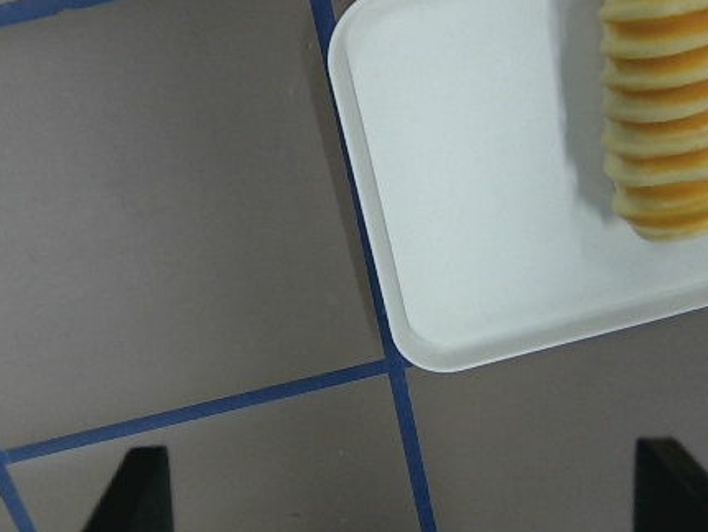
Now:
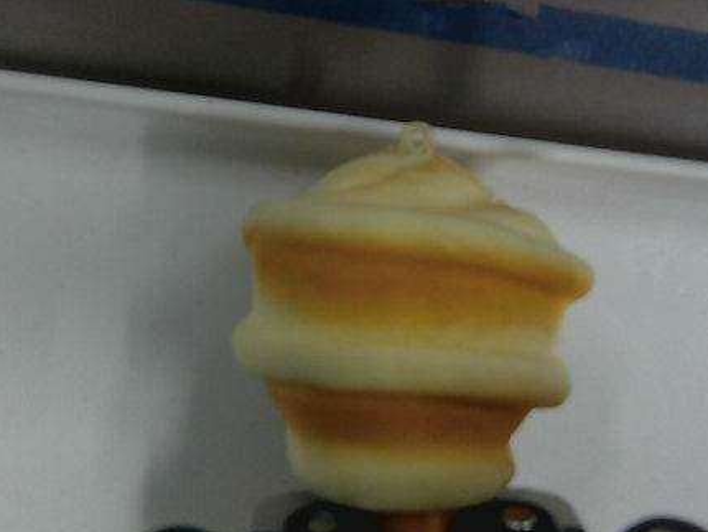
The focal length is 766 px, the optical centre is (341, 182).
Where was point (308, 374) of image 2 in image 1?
[685, 9]
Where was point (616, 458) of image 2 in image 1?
out of view
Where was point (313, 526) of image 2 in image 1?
on the gripper
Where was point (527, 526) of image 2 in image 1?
on the gripper
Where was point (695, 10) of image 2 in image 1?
out of view
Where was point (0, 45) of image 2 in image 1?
out of view
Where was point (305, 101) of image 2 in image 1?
out of view
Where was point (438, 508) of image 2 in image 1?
on the gripper
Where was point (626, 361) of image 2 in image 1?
out of view
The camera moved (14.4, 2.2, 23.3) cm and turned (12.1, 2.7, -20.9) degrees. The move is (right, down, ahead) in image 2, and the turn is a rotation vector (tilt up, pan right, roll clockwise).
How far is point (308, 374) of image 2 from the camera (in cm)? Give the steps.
In image 1: (685, 9)
Lens distortion: small
With the camera's turn undone = (685, 9) rotated by (-12.1, -2.7, 20.9) degrees = (650, 295)
Disparity in x = 650 − 308 = 342 px
Pixels from centre = 650 − 341 = 309 px
Depth = (focal length × move right − pixels from centre × move ahead) / disparity = (766 × 14.4 − 309 × 23.3) / 342 = (11030.4 − 7199.7) / 342 = 3830.7 / 342 = 11.2 cm
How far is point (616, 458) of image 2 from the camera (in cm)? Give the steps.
In image 1: out of view, so can't triangulate
Depth by eye ≈ 17.3 cm
